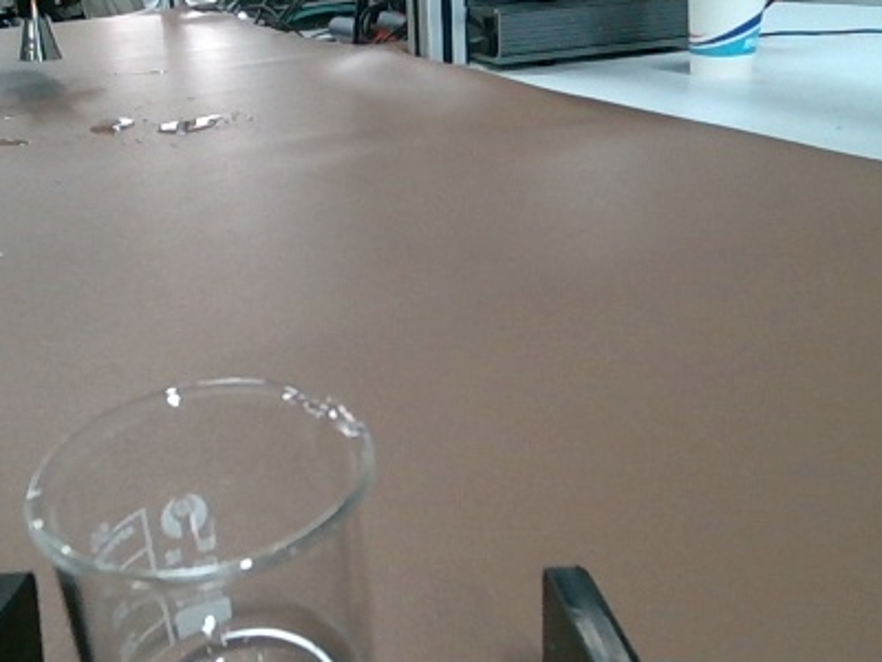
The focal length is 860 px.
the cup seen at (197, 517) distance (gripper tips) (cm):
4.2
